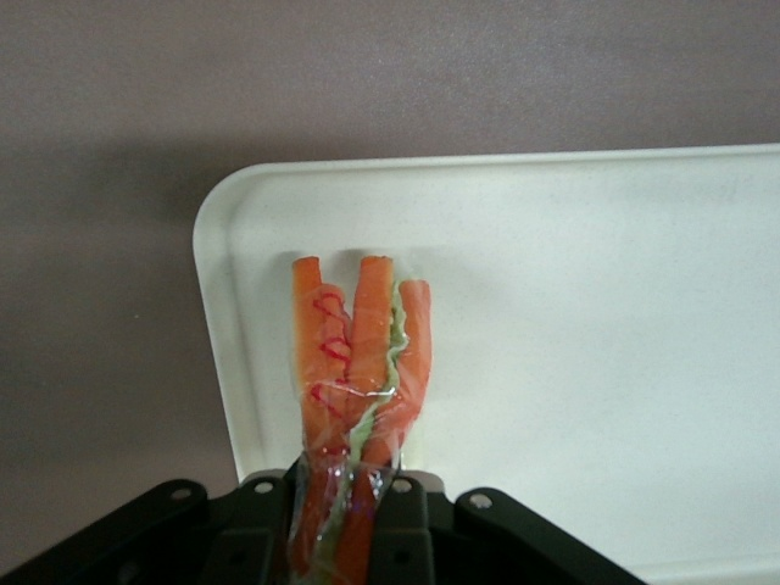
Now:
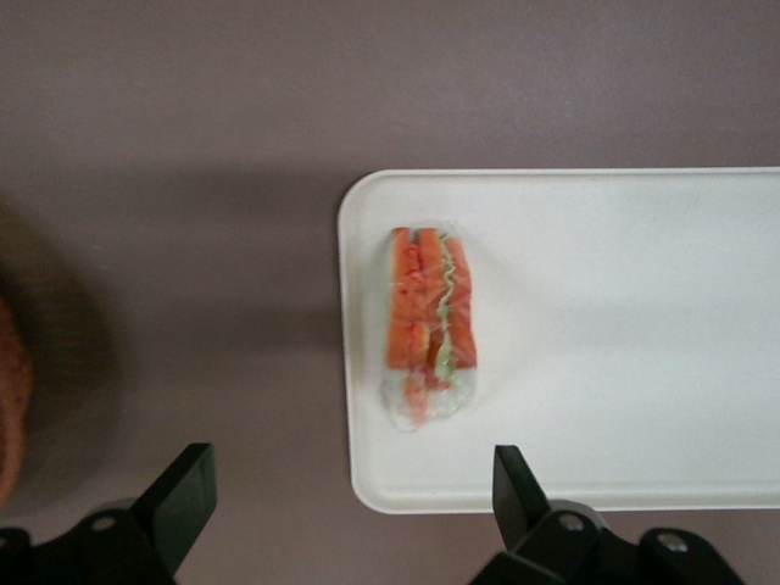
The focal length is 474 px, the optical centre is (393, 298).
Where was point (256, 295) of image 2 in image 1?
[87, 361]
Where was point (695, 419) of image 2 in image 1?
[724, 488]
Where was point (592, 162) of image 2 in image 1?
[582, 142]
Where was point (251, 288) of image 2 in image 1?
[77, 351]
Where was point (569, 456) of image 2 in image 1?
hidden
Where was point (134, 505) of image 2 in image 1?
on the gripper
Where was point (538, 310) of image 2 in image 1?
[510, 359]
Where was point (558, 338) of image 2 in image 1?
[540, 395]
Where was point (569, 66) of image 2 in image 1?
out of view
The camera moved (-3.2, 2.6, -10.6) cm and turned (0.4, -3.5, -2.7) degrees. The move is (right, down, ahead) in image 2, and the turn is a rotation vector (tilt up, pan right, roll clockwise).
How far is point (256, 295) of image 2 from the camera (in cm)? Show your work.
In image 1: (87, 361)
Lens distortion: small
Corrected for the turn = (87, 361) rotated by (-0.4, 3.5, 2.7) degrees = (124, 349)
Shift in x = 124 - 256 = -132 px
Pixels from centre = 124 - 393 = -269 px
Depth = (focal length * move right - pixels from centre * move ahead) / shift = (474 * (-3.2) - (-269) * (-10.6)) / (-132) = (-1516.8 - 2851.4) / (-132) = -4368.2 / (-132) = 33.1 cm
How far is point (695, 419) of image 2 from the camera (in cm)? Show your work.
In image 1: (724, 488)
Lens distortion: small
Corrected for the turn = (724, 488) rotated by (-0.4, 3.5, 2.7) degrees = (760, 518)
Shift in y = 518 - 419 = 99 px
Pixels from centre = 518 - 298 = 220 px
Depth = (focal length * move down - pixels from centre * move ahead) / shift = (474 * 2.6 - 220 * (-10.6)) / 99 = (1232.4 - (-2332)) / 99 = 3564.4 / 99 = 36.0 cm
